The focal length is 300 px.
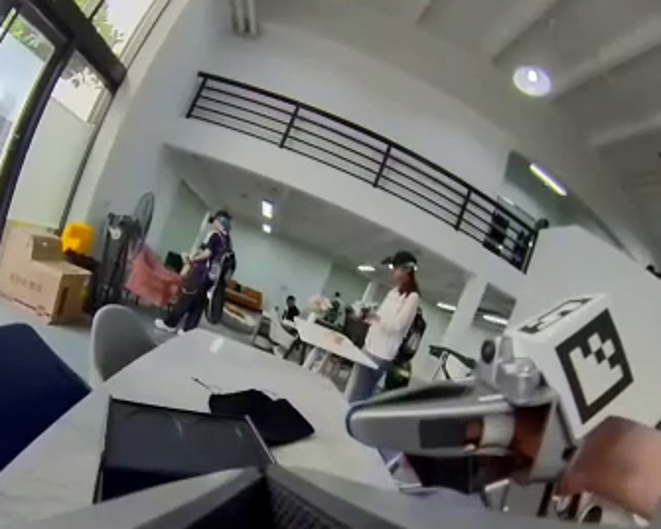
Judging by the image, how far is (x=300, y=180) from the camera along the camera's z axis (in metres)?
3.97

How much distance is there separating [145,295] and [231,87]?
3115 millimetres

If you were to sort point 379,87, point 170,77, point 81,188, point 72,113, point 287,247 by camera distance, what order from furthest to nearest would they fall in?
point 287,247, point 379,87, point 170,77, point 81,188, point 72,113

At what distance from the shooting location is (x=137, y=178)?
10.725 ft

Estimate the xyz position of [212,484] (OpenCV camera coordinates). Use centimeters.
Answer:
(-3.5, 7.0, 7.3)

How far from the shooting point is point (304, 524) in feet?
0.22

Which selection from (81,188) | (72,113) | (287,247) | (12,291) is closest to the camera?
(12,291)

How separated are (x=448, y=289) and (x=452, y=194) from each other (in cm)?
181.2

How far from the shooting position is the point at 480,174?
4.55 meters

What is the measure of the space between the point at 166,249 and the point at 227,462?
5.19m

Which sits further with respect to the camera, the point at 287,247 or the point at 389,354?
the point at 287,247

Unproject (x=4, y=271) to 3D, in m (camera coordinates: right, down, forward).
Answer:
(-2.626, -0.097, 1.564)

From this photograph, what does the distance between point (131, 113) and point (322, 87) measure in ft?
8.40

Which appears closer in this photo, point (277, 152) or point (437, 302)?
point (277, 152)

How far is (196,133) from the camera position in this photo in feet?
12.21

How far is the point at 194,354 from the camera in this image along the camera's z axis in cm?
82.0

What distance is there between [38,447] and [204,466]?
0.780ft

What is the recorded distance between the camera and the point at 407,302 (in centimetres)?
226.7

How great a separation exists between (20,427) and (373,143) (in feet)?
14.96

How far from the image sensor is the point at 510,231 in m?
4.79

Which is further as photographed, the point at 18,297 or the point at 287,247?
the point at 287,247

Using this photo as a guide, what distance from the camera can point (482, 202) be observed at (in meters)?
4.60

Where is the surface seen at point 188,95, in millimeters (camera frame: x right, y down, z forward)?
(-1845, -2483, 3755)
